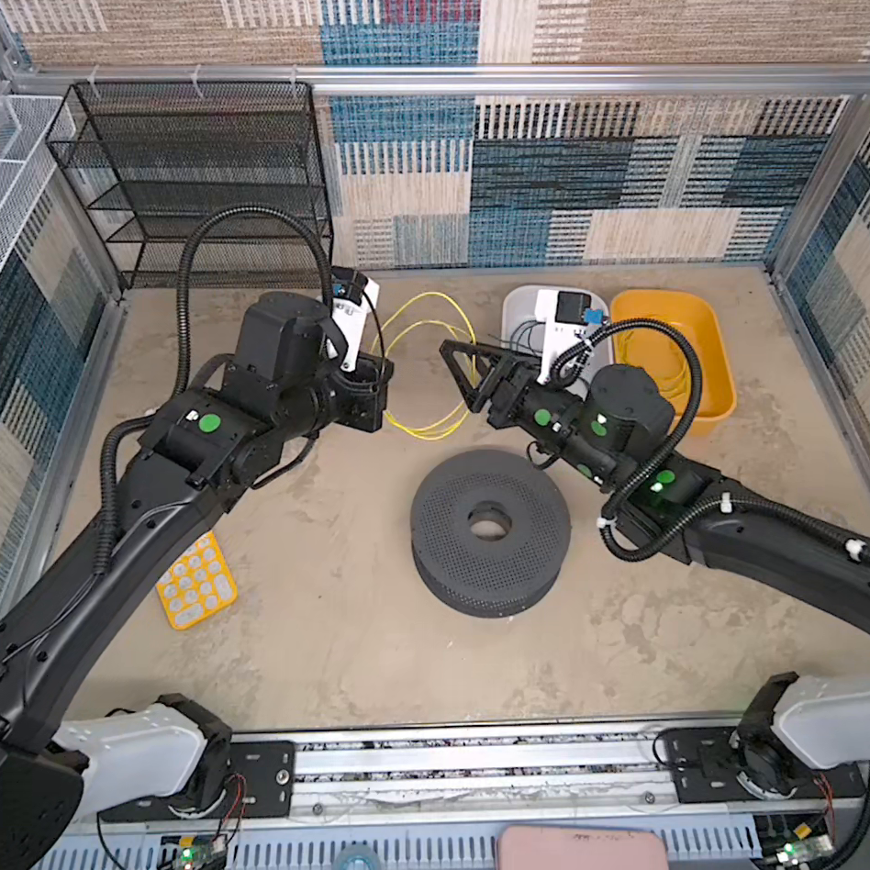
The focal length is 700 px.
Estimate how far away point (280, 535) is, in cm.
92.9
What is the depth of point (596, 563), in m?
0.901
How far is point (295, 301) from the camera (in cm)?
56.8
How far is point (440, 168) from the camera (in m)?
1.123
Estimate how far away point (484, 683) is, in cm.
80.7
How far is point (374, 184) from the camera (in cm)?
114.3
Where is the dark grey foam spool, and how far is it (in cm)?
(490, 577), 81.9 cm
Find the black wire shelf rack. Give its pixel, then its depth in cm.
(144, 166), 110.1 cm
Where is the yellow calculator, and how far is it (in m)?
(201, 585), 0.867 m
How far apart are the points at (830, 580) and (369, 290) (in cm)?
43.4
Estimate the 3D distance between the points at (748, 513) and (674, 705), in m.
0.373
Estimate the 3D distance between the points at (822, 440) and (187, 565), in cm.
91.1
